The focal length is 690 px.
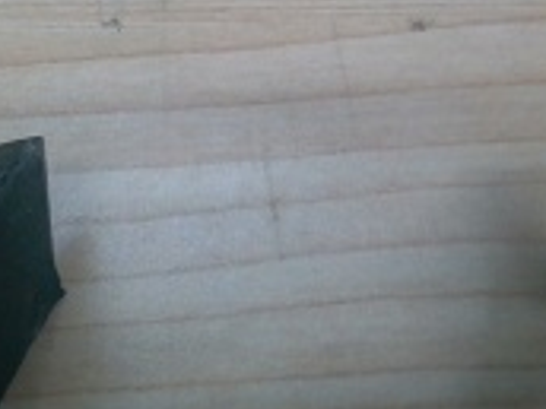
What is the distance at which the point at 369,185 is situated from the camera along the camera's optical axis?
0.366 ft

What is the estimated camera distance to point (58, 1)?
0.124 m

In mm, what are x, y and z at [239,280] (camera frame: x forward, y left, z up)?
(105, 5, -11)

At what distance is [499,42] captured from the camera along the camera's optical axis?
0.124 meters

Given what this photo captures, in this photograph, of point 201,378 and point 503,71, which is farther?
point 503,71

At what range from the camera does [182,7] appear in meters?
0.125

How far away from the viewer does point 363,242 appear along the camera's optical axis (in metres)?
0.108

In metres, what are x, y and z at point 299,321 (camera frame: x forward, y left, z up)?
(0.102, -0.004, -0.017)

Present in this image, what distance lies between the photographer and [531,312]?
0.342 ft

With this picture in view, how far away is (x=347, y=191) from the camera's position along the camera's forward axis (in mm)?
111

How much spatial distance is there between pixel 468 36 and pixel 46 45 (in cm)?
7.6

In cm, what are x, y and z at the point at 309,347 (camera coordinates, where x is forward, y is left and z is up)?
(10.1, -0.5, -2.0)

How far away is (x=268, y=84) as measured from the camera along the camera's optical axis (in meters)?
0.119

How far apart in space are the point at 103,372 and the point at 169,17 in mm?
64

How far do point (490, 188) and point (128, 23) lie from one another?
0.069 meters

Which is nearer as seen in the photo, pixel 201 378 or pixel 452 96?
pixel 201 378

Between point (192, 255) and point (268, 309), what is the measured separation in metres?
0.014

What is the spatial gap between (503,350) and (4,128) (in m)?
0.086

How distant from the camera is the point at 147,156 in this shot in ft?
0.368
